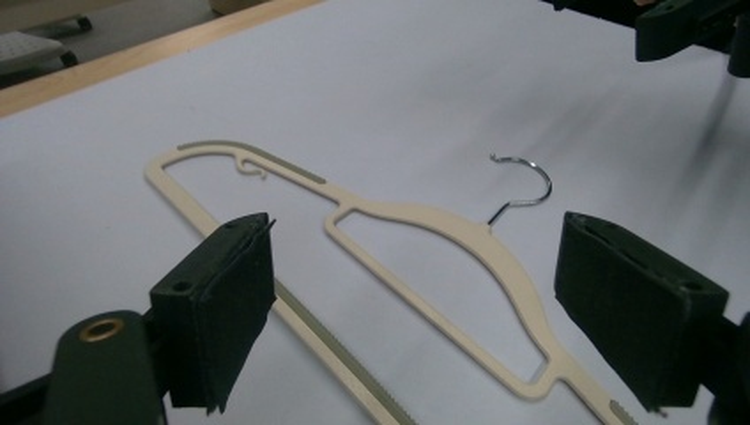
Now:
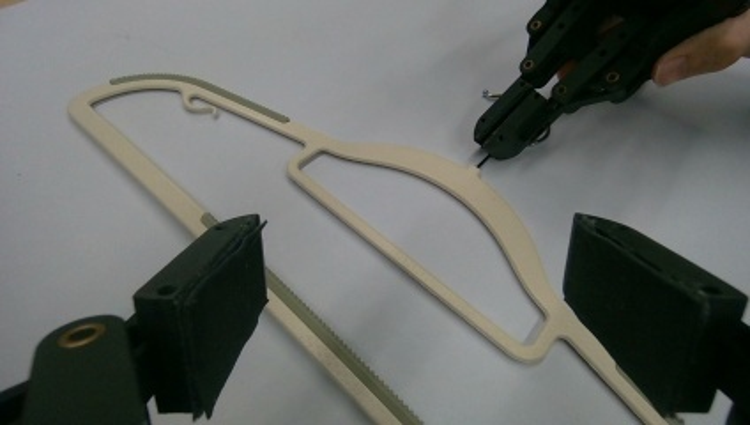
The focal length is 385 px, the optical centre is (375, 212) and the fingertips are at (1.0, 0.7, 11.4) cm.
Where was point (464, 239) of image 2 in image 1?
[476, 289]
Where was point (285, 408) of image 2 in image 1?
out of view
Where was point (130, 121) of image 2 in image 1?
[193, 181]
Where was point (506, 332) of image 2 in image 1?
[513, 372]
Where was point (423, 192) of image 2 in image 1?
[440, 246]
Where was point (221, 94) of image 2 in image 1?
[268, 158]
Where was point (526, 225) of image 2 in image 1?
[531, 276]
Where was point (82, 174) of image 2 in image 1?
[155, 227]
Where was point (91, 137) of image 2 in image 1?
[162, 195]
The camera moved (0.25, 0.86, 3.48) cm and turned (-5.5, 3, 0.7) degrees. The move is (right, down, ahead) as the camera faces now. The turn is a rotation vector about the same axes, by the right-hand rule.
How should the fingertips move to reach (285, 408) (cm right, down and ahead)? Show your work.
Same point in image 1: out of view, so can't triangulate
Estimated depth ≈ 14.3 cm
Right of the camera = (x - centre x) × depth / focal length = (285 - 375) × 14.3 / 385 = -3.3 cm
Down from the camera = (y - centre y) × depth / focal length = (408 - 212) × 14.3 / 385 = 7.3 cm
From the fingertips = (right, down, depth) - fingertips = (-3.3, 7.3, 14.3) - (1.0, 0.7, 11.4) = (-4.3, 6.6, 2.9) cm
Between the fingers? no
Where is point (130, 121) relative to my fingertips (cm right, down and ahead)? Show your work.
Same point in image 1: (193, 181)
Lens distortion: small
Without the rotation = (193, 181) rotated by (5.5, -3, -0.7) degrees = (165, 144)
Parallax in x = 165 - 130 = 35 px
Pixels from centre = 165 - 375 = -210 px
Depth = (focal length × move right - pixels from centre × move ahead) / parallax = (385 × 0.25 - (-210) × 3.48) / 35 = (96.25 - (-730.8)) / 35 = 827.05 / 35 = 23.6 cm
Right of the camera ≈ -15.2 cm
Down from the camera ≈ -5.7 cm
From the fingertips = (right, down, depth) - fingertips = (-15.2, -5.7, 23.6) - (1.0, 0.7, 11.4) = (-16.2, -6.4, 12.2) cm
Between the fingers? no
